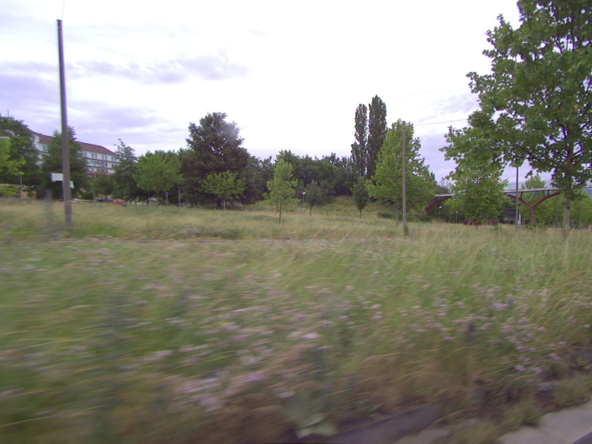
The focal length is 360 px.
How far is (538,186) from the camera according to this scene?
5902 centimetres

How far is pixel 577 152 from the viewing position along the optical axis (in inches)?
470

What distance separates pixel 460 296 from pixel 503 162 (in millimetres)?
12802

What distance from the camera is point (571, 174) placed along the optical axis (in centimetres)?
1296

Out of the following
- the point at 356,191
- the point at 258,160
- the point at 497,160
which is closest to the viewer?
the point at 497,160

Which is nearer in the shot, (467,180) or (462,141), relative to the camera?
(462,141)

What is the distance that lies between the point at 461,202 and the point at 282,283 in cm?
5374

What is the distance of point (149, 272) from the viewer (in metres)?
3.39

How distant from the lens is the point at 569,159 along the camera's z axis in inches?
480

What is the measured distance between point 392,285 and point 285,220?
28.9 metres

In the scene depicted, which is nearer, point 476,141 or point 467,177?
point 476,141

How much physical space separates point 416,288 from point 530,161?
41.2ft

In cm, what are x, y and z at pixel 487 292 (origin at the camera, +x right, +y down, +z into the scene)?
(202, 71, 378)

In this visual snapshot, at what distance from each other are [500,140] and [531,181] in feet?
237

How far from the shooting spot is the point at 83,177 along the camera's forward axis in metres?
54.9

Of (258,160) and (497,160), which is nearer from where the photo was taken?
(497,160)

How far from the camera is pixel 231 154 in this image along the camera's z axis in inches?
2222

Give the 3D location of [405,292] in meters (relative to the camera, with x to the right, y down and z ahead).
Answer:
(1.31, 0.81, 4.33)

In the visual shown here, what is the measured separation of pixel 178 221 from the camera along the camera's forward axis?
25.2 metres

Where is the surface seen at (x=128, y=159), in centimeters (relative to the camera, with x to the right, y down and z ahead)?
(-2868, -1030, 6310)

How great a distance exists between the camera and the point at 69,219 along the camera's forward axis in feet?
64.4

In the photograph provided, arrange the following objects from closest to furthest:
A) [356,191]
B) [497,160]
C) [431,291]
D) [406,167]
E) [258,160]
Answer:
[431,291] < [497,160] < [406,167] < [356,191] < [258,160]

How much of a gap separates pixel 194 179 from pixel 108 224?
109 ft
